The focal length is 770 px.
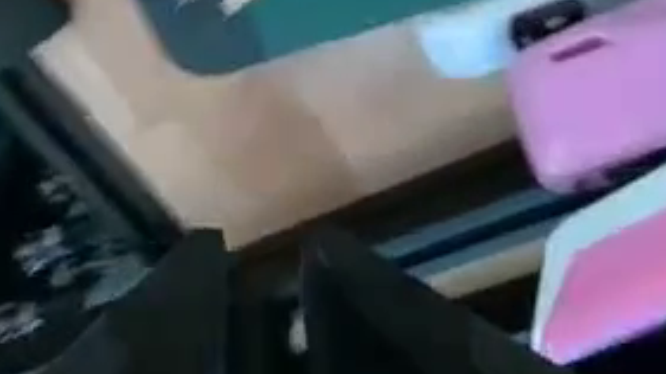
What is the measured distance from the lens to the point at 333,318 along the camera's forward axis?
3.58 inches

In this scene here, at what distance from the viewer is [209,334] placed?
0.071m

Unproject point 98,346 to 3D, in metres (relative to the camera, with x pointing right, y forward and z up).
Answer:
(-0.021, 0.067, -0.014)

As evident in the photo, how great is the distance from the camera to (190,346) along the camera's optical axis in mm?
68

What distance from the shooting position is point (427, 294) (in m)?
0.084

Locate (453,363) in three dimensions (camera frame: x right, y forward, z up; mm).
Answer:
(10, 69, -15)

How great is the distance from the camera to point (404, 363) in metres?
0.072

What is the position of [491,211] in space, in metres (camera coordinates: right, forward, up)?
(0.042, 0.223, -0.006)

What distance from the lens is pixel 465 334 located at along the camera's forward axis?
7.5 centimetres

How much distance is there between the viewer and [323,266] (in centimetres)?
9.4

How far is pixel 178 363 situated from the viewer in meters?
0.065

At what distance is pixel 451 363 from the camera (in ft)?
0.228
